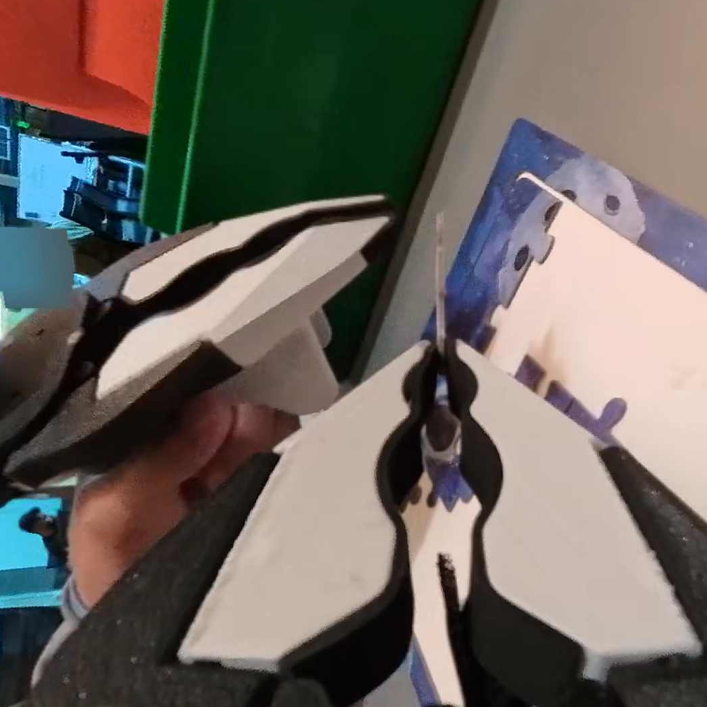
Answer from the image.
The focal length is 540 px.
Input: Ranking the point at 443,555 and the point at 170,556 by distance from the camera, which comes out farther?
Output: the point at 443,555
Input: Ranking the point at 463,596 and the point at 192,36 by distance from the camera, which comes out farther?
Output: the point at 192,36
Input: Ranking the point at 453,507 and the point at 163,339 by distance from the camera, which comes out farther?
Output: the point at 453,507
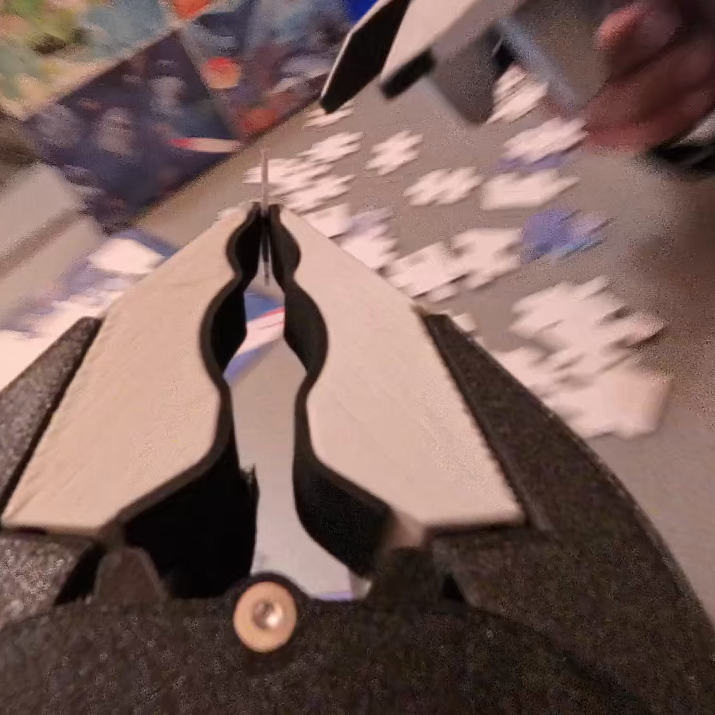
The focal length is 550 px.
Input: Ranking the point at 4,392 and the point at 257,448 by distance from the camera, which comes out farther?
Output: the point at 257,448
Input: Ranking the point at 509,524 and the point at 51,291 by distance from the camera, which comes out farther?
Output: the point at 51,291
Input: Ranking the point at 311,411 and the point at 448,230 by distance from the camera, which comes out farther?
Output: the point at 448,230
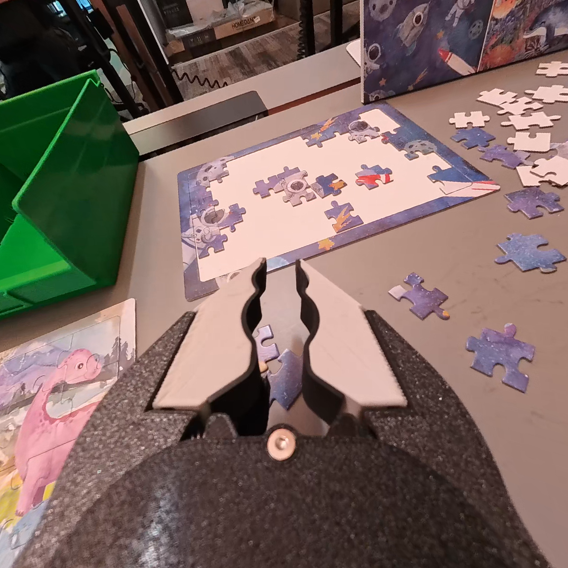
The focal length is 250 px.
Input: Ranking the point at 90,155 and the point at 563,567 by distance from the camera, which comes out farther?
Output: the point at 90,155
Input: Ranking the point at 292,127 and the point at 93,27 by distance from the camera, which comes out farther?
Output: the point at 93,27
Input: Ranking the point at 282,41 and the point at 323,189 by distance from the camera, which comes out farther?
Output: the point at 282,41
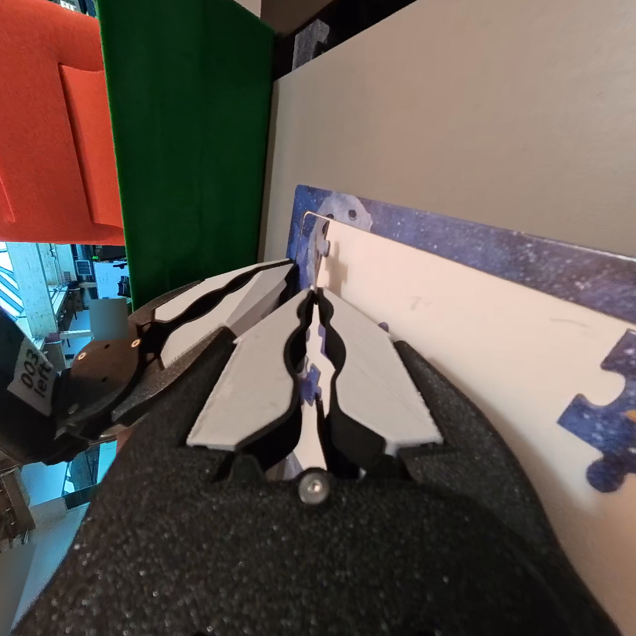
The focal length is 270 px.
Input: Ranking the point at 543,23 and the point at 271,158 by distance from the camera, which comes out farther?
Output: the point at 271,158
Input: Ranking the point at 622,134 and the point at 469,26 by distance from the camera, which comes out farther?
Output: the point at 469,26
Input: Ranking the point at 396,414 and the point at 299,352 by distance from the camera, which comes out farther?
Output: the point at 299,352
